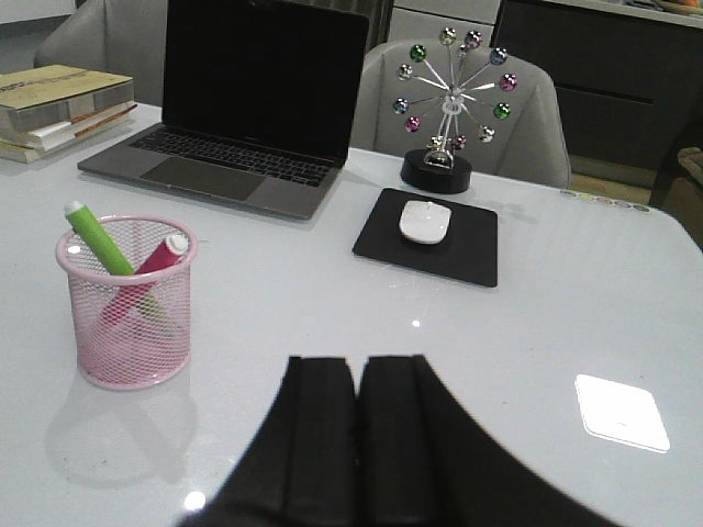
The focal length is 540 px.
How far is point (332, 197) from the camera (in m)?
0.724
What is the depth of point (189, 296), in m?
0.397
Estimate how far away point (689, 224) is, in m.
1.441
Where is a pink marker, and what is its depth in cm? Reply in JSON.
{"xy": [169, 251], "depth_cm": 34.9}
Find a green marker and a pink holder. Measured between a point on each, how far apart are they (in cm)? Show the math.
Green marker: at (79, 214), depth ≈ 37.1 cm
Pink holder: at (130, 318), depth ≈ 35.9 cm
Offset in the image plane ≈ 8.0 cm
Depth offset = 37.1 - 35.9 = 1.2 cm
Straight-line distance = sqrt(offset in the image plane^2 + depth offset^2) = sqrt(8.0^2 + 1.2^2) = 8.1 cm
